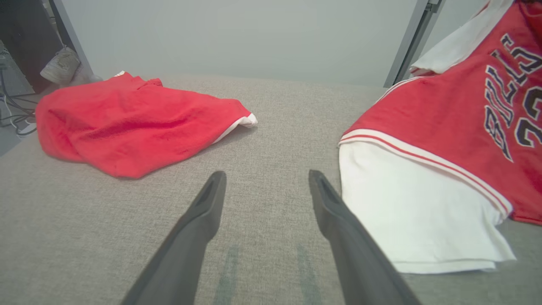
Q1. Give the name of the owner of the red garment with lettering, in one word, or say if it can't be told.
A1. Unknown

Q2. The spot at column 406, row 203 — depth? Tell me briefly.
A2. 16.4 cm from the camera.

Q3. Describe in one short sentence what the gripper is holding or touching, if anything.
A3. The gripper is open and isn't holding anything.

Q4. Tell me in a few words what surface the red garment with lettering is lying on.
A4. A grey, fabric-like surface.

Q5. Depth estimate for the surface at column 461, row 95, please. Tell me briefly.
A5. Estimated at 21.1 cm.

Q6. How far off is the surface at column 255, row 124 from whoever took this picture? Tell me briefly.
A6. 23.7 cm or so.

